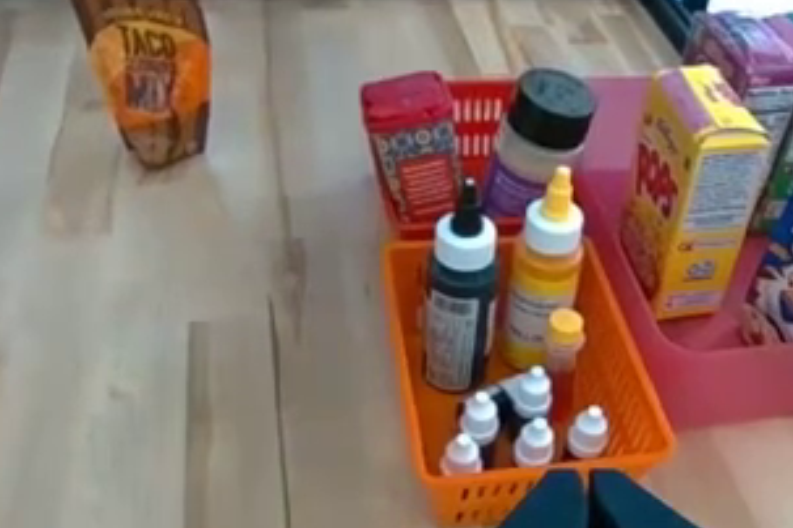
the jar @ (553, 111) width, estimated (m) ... 0.044
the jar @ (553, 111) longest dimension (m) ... 0.078
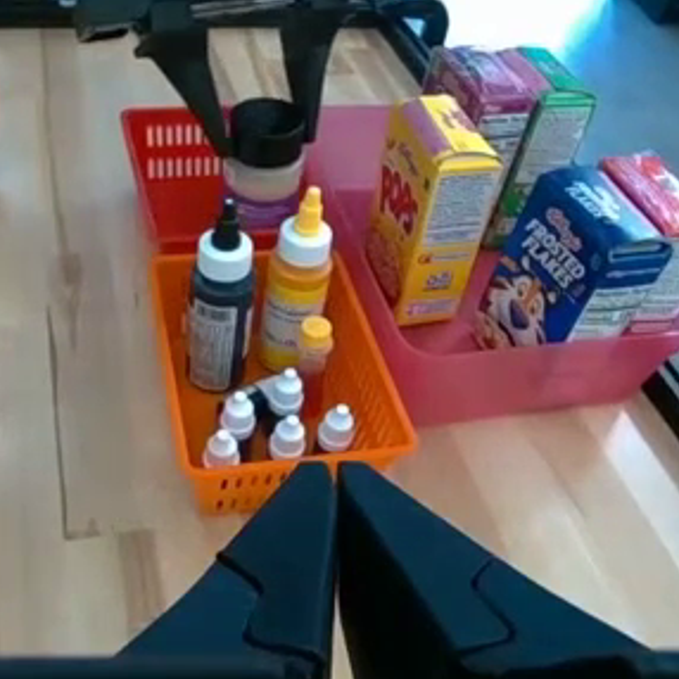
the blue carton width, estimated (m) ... 0.081
